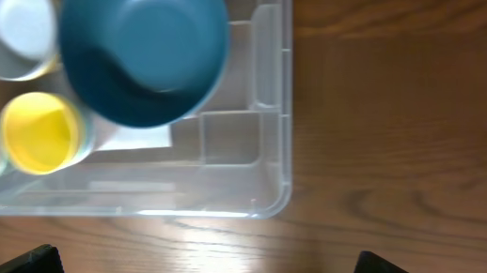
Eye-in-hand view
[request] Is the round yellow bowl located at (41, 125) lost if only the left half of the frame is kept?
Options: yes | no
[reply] no
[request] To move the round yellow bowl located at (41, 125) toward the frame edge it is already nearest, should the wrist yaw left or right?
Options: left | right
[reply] right
